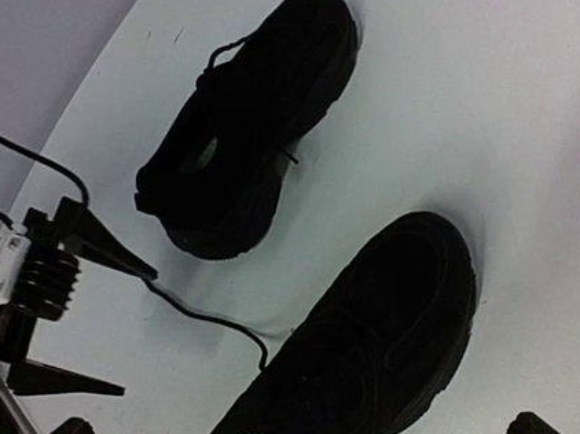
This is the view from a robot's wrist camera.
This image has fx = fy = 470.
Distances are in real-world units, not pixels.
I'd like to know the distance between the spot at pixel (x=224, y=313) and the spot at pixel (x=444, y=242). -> 20.9 cm
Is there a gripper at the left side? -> Yes, a black gripper is visible at the left side.
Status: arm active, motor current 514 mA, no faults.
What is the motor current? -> The motor current is 514 mA.
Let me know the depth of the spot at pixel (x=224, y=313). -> 41.0 cm
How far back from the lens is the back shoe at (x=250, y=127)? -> 36.4 cm
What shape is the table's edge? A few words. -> Gently curved
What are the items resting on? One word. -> Table
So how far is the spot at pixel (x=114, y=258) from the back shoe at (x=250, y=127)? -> 14.4 cm
